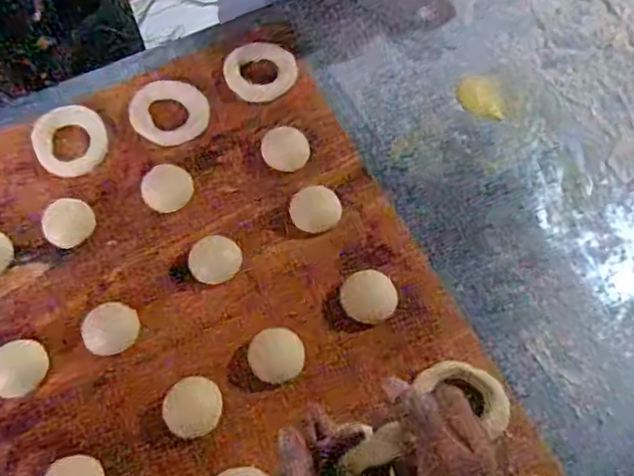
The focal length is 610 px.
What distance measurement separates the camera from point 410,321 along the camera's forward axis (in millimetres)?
550

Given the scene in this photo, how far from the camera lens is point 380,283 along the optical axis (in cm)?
56.0

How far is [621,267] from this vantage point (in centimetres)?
57.3

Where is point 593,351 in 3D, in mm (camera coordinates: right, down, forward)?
(245, 101, 541)

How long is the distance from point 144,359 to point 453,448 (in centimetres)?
27.3

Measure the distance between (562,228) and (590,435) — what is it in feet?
0.628

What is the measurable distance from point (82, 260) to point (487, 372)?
380 mm

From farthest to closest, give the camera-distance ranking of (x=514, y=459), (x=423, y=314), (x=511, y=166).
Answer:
(x=511, y=166), (x=423, y=314), (x=514, y=459)

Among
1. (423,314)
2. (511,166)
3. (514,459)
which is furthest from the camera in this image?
(511,166)

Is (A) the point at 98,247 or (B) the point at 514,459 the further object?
(A) the point at 98,247

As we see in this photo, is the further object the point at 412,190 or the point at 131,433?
the point at 412,190

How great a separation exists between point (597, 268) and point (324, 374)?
27.5cm

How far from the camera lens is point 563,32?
0.702 meters

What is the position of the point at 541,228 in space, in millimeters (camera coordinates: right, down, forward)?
(216, -9, 588)

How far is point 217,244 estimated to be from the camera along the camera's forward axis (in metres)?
0.573

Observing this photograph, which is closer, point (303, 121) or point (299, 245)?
point (299, 245)

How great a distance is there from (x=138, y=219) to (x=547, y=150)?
415 millimetres

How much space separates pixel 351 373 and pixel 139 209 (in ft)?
0.838

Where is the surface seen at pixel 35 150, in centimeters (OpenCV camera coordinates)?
(-28.7, -8.9, 62.2)

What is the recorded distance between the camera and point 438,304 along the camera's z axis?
1.813 feet

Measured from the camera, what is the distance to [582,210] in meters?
0.598

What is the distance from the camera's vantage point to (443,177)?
608mm

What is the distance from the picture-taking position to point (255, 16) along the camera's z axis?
27.33 inches
